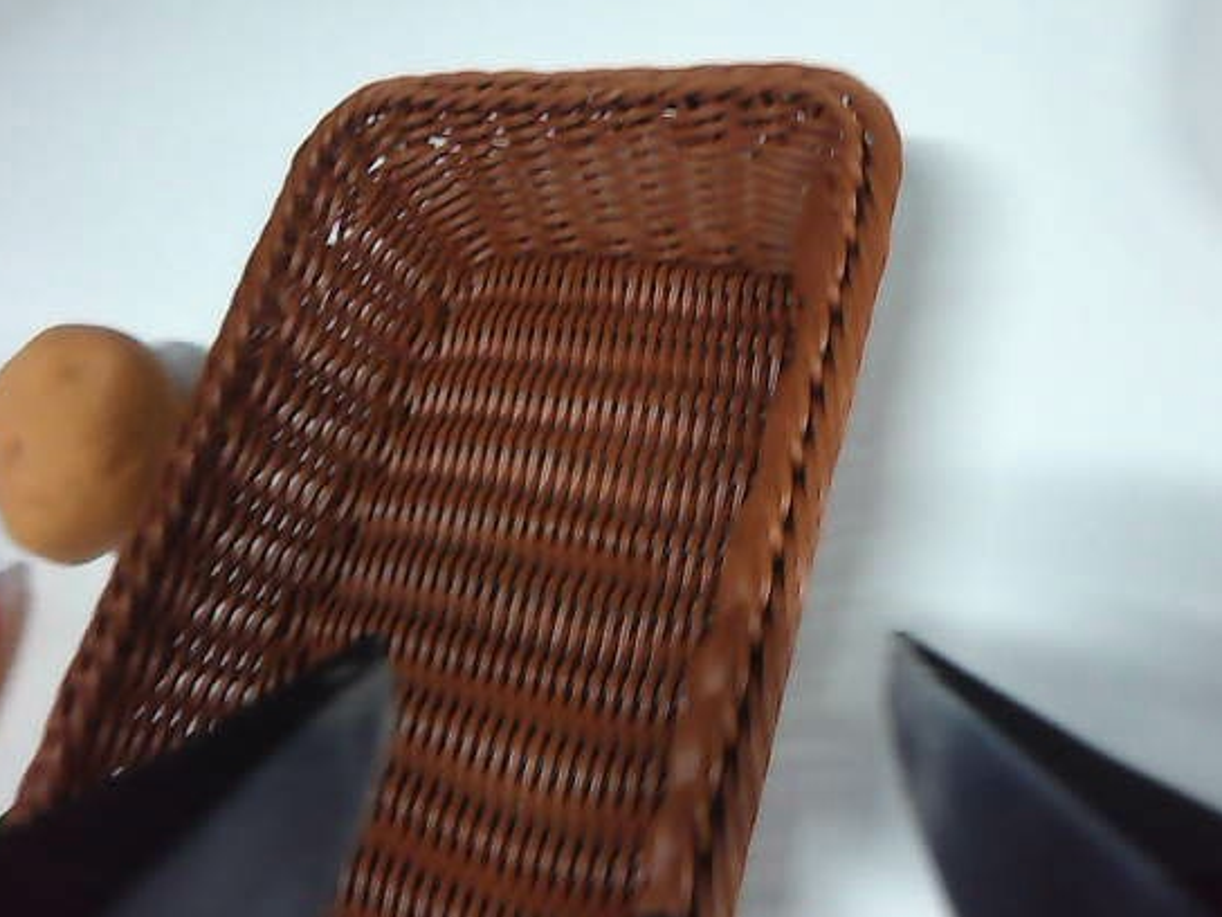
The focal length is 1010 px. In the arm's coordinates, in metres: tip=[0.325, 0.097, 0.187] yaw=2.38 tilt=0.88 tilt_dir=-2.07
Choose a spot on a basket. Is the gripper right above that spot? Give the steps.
Basket: pixel (580, 513)
Spot straight below the gripper: (831, 858)
Gap right in the picture ≈ -0.067 m
Gap up in the picture ≈ 0.101 m
Picture right, in the arm's axes = (cos(yaw), sin(yaw)) = (cos(2.38), sin(2.38)) = (-0.724, 0.690)
Picture up, in the arm's axes = (-sin(yaw), cos(yaw)) = (-0.690, -0.724)
Move = gap right · picture right + gap up · picture up = -0.067 · (-0.724, 0.690) + 0.101 · (-0.690, -0.724) = (-0.021, -0.119) m
Target = tip + move = (0.325, 0.097) + (-0.021, -0.119) = (0.304, -0.022) m
Distance to move = √((-0.021)² + (-0.119)²) = 0.121 m
Lined up (within 0.02 m)? 0.121 ≥ 0.02, so no
